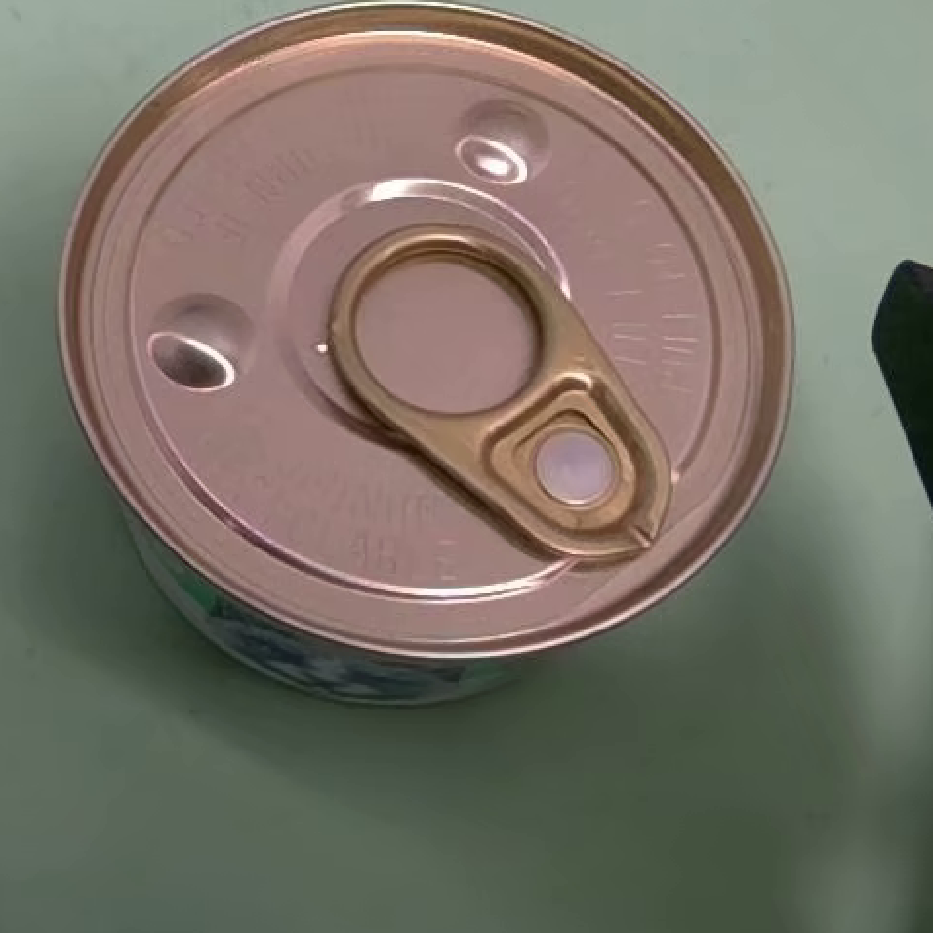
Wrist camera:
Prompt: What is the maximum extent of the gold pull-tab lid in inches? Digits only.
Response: 1.4

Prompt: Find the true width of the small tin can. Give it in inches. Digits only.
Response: 2.6

